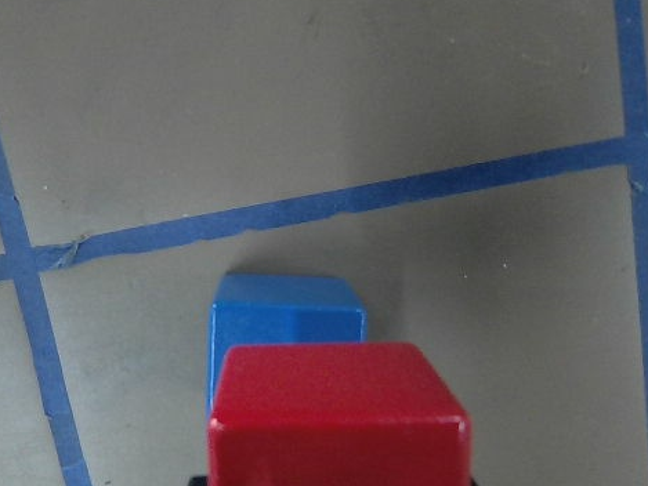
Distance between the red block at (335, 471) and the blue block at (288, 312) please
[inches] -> About 3.1 in, straight-line.
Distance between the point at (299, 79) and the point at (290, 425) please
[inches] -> About 5.8 in, straight-line.
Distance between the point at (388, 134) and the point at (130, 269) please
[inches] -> About 4.3 in, straight-line.
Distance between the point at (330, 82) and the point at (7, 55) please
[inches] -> About 4.6 in, straight-line.
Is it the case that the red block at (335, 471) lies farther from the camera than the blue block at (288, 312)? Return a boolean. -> false
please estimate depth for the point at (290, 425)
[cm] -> 12.3 cm.
